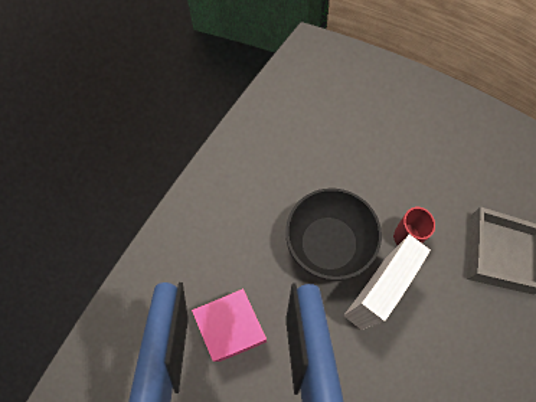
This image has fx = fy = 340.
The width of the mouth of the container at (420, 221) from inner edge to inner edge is 1.1 inches.
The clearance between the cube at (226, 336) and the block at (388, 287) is 2.8 inches.
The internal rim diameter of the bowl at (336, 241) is 3.1 inches.
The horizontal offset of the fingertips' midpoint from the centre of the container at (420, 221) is 6.7 inches.
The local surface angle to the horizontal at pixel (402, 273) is 0°.
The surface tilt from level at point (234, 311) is 0°.
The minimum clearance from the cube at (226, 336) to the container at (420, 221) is 5.8 inches.
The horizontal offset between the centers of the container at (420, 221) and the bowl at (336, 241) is 3.1 inches.
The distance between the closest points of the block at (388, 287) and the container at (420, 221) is 0.7 inches.
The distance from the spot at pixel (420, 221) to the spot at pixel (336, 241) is 3.3 inches.
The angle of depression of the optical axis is 63°.
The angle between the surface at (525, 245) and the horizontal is 0°.
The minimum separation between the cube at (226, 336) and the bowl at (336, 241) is 1.9 inches.
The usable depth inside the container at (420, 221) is 1.3 inches.
